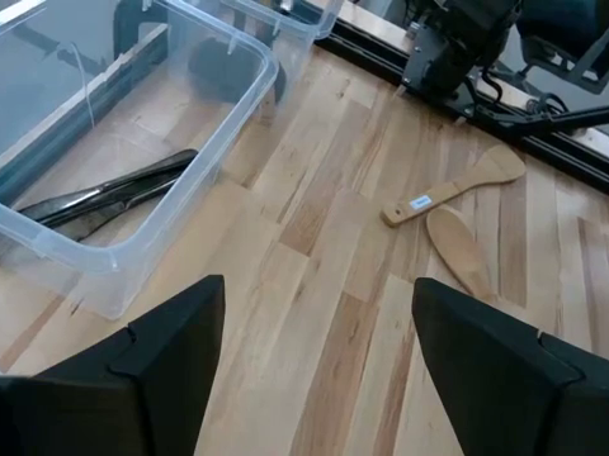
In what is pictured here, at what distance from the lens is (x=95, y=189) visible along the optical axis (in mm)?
395

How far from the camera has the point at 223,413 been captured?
33.2 cm

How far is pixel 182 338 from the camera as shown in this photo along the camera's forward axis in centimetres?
7.4

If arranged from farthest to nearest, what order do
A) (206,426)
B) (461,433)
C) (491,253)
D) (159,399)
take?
(491,253) → (206,426) → (461,433) → (159,399)

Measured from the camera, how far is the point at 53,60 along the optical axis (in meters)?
0.371

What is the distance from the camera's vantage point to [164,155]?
1.491 ft

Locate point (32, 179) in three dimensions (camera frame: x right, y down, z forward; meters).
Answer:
(-0.263, -0.047, 0.381)

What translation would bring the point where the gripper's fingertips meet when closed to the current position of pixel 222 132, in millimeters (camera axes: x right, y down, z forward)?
(-64, -90, 188)

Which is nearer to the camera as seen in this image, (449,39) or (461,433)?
(461,433)

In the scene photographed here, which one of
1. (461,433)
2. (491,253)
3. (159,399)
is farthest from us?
(491,253)

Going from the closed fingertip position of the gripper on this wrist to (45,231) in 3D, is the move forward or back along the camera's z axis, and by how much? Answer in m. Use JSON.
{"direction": "forward", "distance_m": 0.105}

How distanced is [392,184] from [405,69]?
0.238 metres

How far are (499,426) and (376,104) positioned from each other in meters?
0.614

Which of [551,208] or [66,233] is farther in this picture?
[551,208]

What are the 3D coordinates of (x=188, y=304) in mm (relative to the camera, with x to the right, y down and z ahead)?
(-25, 16, 85)

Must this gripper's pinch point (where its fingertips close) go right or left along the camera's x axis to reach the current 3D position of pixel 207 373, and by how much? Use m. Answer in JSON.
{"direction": "left", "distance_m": 0.026}

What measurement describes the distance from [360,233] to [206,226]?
180mm

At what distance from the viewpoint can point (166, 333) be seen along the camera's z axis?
7.1 centimetres

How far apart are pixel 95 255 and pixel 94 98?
29.7cm

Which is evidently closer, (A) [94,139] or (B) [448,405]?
(B) [448,405]

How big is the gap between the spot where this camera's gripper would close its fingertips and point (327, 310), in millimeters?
315

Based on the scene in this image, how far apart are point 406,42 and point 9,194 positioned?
27.33 inches

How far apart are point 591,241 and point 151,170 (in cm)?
62.8

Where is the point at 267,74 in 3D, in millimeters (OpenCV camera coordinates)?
(-33, -133, 353)

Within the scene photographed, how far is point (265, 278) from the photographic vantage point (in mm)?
414

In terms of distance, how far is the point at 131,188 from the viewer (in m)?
0.410

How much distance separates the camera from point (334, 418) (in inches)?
14.17
